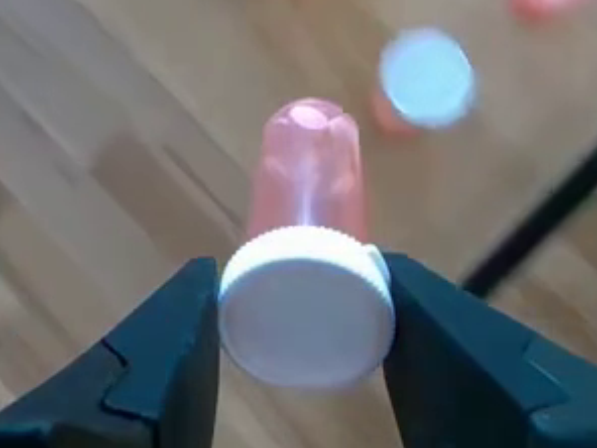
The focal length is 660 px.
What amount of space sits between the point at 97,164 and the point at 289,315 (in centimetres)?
33.4

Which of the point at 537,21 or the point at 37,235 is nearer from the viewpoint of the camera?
the point at 537,21

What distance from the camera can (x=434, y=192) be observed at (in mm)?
261

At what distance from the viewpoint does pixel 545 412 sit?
6.3 cm

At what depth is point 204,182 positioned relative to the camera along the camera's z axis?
402 millimetres

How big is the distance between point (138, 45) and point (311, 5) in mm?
72

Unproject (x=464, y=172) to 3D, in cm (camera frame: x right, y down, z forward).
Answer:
(6.4, -2.1, 26.1)

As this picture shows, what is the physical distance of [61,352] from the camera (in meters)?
0.40

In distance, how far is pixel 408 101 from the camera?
0.20m

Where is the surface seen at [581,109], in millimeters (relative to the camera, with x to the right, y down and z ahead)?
(109, -45, 260)

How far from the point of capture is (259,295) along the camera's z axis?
92 millimetres

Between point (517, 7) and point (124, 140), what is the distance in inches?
9.59

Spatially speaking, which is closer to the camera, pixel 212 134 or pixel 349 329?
pixel 349 329

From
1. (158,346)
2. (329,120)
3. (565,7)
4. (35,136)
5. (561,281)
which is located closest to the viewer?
(158,346)

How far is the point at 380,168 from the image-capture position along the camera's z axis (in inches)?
10.26

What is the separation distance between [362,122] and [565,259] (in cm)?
15.2

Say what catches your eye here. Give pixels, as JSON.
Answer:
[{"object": "red-pink bottle", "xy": [305, 170]}]

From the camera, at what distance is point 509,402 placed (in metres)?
0.07
